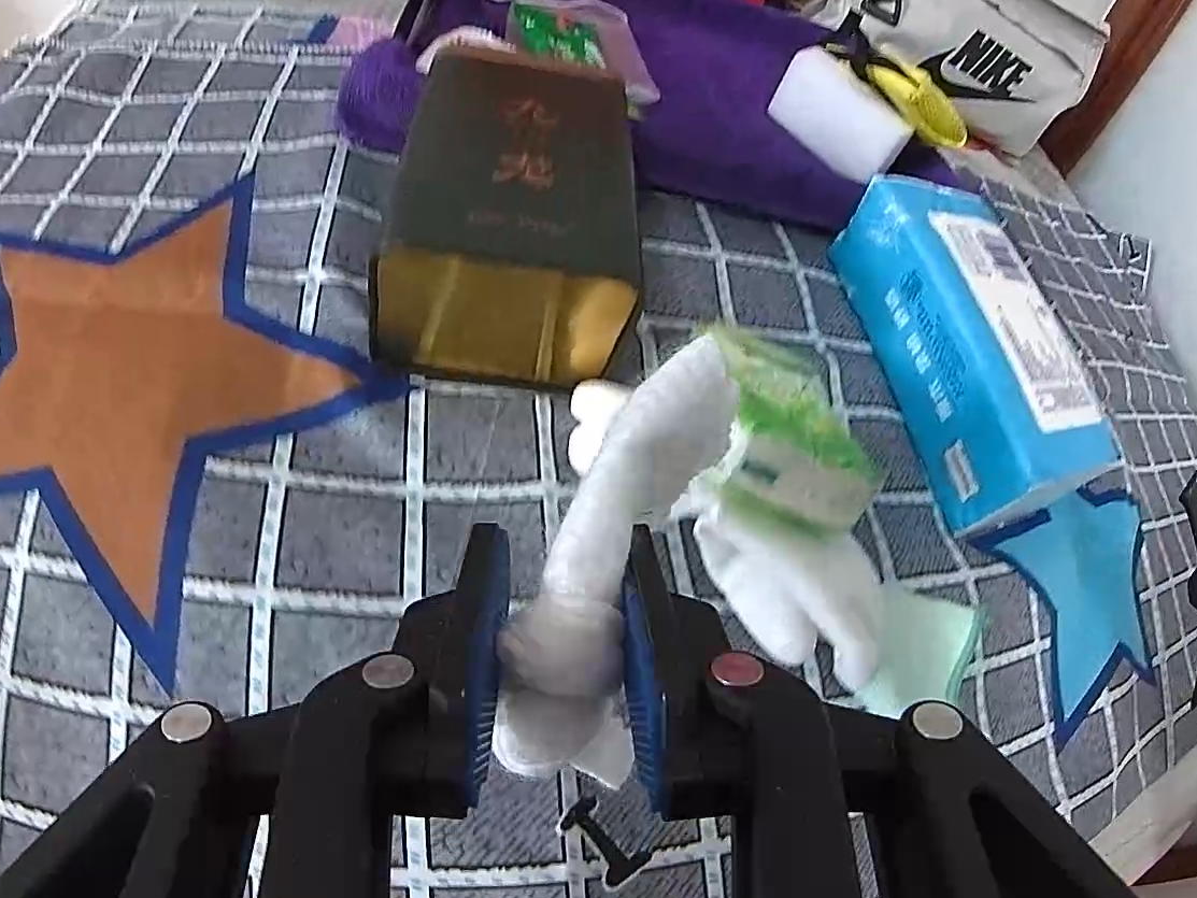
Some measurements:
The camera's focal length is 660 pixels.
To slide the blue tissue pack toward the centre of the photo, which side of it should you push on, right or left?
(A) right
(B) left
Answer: A
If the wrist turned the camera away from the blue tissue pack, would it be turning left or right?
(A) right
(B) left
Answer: B
